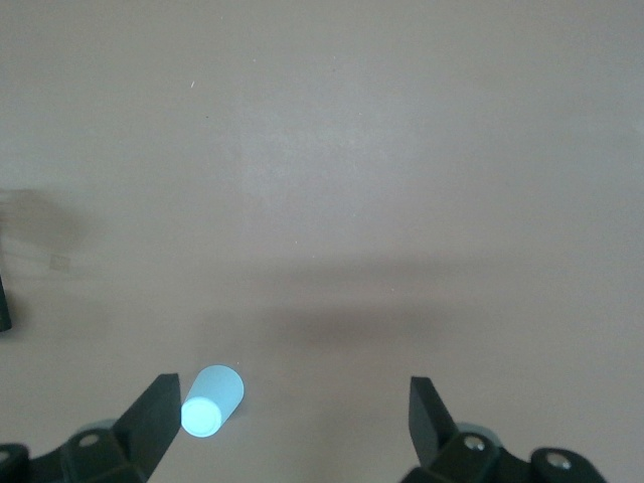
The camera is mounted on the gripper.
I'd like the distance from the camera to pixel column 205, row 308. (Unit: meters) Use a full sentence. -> The distance between the lens and pixel column 205, row 308 is 0.577 m.
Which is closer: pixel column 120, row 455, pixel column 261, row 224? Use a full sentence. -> Between pixel column 261, row 224 and pixel column 120, row 455, the nearer to the camera turns out to be pixel column 120, row 455.
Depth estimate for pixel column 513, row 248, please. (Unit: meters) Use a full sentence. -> Pixel column 513, row 248 lies at roughly 0.552 m from the camera.
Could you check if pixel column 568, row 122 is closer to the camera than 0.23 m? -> No
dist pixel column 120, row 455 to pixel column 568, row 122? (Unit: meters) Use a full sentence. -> A straight line from pixel column 120, row 455 to pixel column 568, row 122 would be 0.618 m long.
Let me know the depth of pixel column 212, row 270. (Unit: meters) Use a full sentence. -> The distance from the camera to pixel column 212, row 270 is 0.569 m.
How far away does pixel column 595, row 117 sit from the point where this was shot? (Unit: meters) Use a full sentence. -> From the lens, pixel column 595, row 117 is about 0.528 m away.
